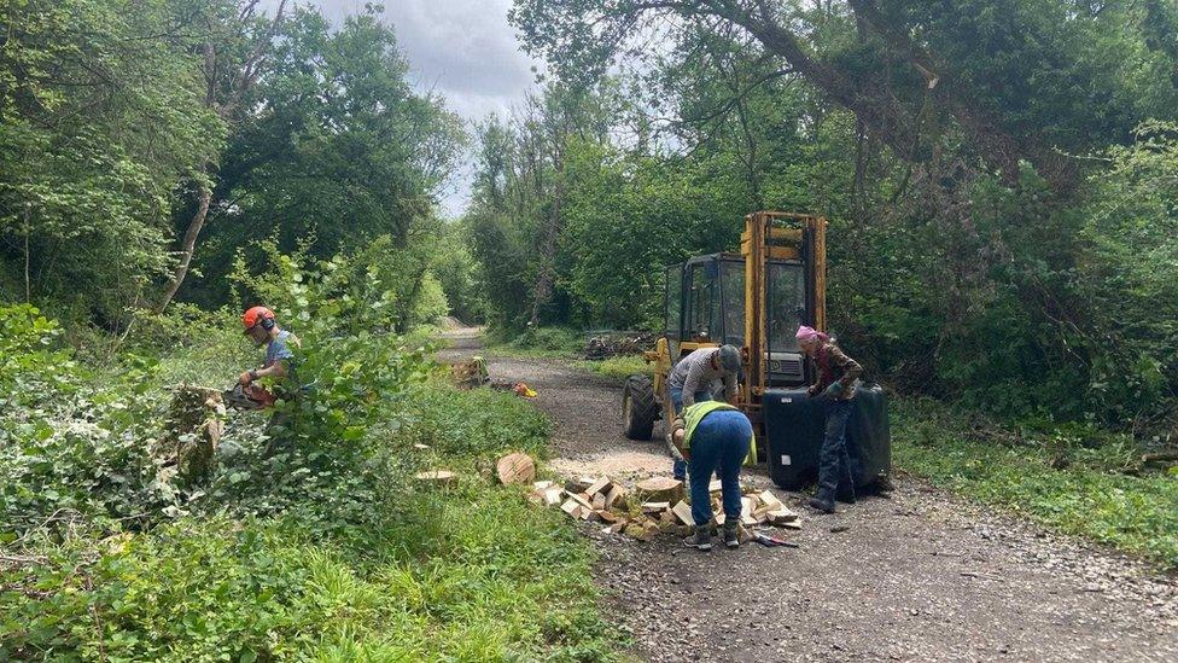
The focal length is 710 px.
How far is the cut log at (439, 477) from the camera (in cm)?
616.4
